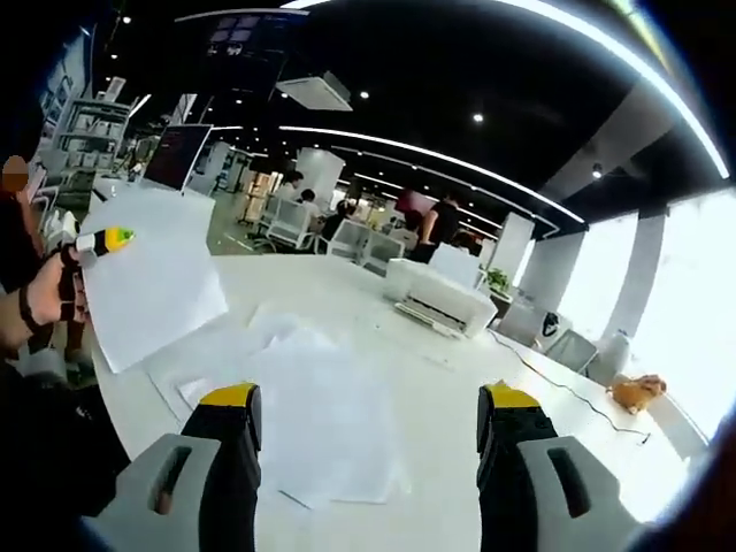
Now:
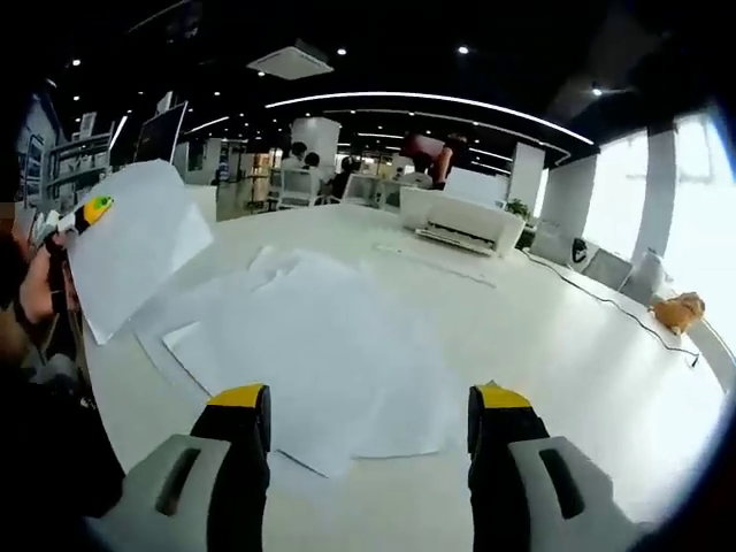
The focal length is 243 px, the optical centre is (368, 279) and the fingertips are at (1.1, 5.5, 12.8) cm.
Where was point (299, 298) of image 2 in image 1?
[292, 370]
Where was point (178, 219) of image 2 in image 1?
[200, 285]
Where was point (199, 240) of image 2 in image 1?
[217, 307]
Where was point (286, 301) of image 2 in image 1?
[282, 372]
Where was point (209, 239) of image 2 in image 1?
[225, 308]
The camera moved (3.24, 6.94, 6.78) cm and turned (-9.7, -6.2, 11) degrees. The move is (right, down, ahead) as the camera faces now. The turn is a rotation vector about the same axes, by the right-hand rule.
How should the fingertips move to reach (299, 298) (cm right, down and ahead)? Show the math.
In image 1: (292, 370)
Lens distortion: too large to triangulate
Depth by eye ≈ 30.1 cm
Right of the camera ≈ -8.9 cm
Down from the camera ≈ 2.4 cm
Offset = (right, down, depth) − fingertips = (-8.9, 2.4, 30.1) − (1.1, 5.5, 12.8) = (-10.0, -3.1, 17.3) cm
Would the fingertips close on that exact spot? no
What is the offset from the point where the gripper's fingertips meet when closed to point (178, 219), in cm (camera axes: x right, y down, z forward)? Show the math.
In image 1: (200, 285)
Lens distortion: too large to triangulate
Depth by eye ≈ 20.3 cm
Right of the camera ≈ -21.2 cm
Down from the camera ≈ -6.8 cm
Offset = (right, down, depth) − fingertips = (-21.2, -6.8, 20.3) − (1.1, 5.5, 12.8) = (-22.3, -12.3, 7.5) cm
Would the fingertips close on that exact spot? no
